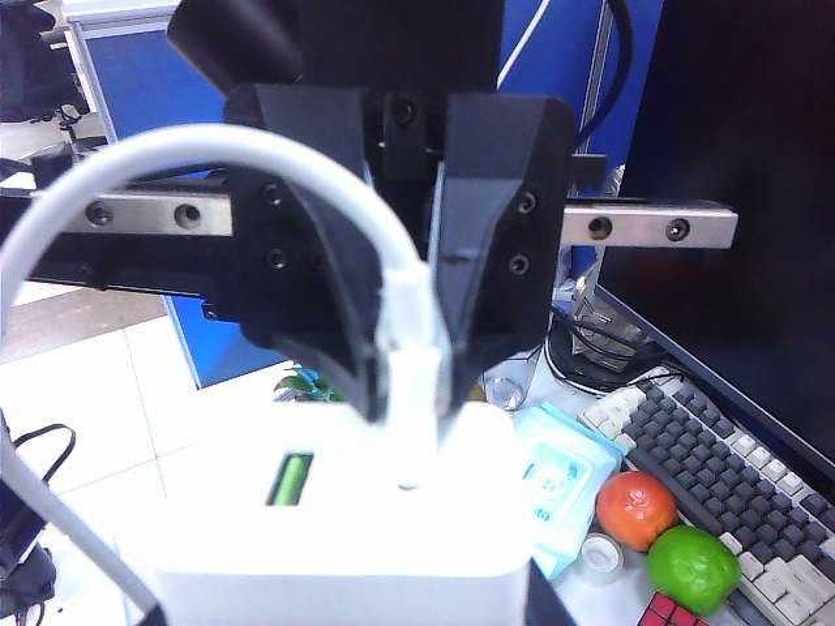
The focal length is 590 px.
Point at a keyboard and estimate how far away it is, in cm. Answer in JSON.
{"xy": [735, 492], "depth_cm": 63.0}
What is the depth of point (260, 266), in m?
0.145
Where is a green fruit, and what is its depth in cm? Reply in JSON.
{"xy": [694, 570], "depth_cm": 53.8}
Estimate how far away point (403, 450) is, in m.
0.088
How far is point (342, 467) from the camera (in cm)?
9.1
